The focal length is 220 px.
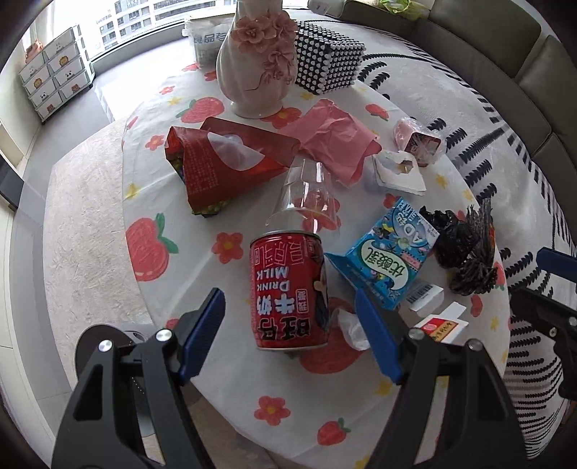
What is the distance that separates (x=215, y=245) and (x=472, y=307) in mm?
354

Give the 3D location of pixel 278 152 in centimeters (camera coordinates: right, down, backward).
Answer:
(-1.2, -9.3, -23.8)

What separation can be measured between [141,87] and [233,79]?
1445 millimetres

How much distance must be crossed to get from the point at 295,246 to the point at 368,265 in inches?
2.91

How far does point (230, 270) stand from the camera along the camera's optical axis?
0.21 meters

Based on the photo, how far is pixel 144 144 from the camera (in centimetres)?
27.0

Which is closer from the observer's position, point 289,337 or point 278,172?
point 289,337

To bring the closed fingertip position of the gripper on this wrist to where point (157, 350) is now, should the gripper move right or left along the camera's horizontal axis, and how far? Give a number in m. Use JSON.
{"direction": "left", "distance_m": 0.046}

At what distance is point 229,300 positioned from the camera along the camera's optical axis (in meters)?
0.20

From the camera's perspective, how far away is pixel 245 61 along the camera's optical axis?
0.20 m

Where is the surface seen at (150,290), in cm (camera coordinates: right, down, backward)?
(-14.8, 6.0, -19.5)

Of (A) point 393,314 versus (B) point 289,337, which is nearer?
(A) point 393,314

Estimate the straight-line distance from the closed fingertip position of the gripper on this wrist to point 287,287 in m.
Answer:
0.02

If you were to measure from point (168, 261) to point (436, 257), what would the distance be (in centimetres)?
32.5

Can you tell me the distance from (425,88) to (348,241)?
20.08 inches

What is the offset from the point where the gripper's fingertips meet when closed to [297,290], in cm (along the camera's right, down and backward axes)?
(0.6, 0.5, -2.1)

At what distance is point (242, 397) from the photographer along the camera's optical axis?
0.17m

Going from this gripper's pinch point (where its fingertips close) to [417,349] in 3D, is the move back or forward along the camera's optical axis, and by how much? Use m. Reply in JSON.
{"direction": "back", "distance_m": 0.068}

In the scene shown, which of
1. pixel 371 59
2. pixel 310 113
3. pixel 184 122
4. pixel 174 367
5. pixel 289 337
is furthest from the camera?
pixel 371 59

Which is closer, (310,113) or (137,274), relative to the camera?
(137,274)

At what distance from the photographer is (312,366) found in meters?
0.19

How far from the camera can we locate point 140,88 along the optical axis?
1.00m

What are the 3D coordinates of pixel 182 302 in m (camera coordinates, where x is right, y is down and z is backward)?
(-0.108, 0.069, -0.196)

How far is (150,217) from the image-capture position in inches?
8.92

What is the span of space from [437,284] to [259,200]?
0.806 ft

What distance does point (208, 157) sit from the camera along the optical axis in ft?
0.62

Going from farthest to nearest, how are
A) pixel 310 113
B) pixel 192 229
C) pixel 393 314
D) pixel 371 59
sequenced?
pixel 371 59, pixel 310 113, pixel 192 229, pixel 393 314
